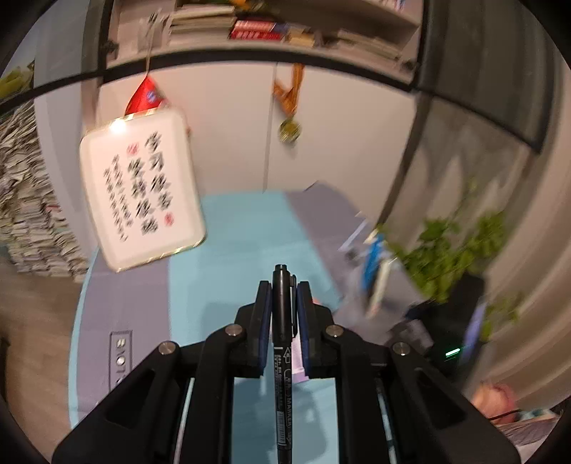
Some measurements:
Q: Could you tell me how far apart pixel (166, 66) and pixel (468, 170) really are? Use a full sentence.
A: The actual distance between pixel (166, 66) and pixel (468, 170) is close to 97.7 cm.
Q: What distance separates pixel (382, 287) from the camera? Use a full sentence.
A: The camera is separated from pixel (382, 287) by 23.3 cm.
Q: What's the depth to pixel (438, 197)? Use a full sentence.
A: The distance from the camera to pixel (438, 197) is 66.7 cm.
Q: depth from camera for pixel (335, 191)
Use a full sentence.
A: The camera depth at pixel (335, 191) is 56.3 cm.
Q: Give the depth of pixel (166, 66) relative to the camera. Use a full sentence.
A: The estimated depth of pixel (166, 66) from the camera is 39.0 cm.
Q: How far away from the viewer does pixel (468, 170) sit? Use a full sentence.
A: Relative to the camera, pixel (468, 170) sits at a depth of 52.8 cm.
